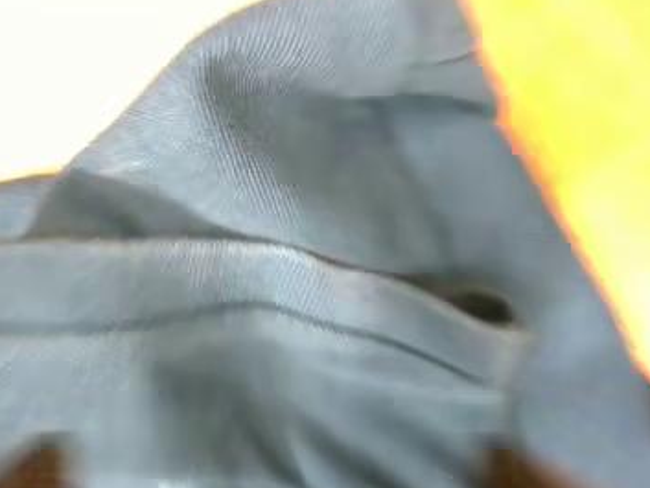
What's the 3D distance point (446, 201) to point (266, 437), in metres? About 0.085 meters.
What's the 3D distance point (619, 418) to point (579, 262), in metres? About 0.052 meters.
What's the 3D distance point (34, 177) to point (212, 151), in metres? About 0.073 meters.
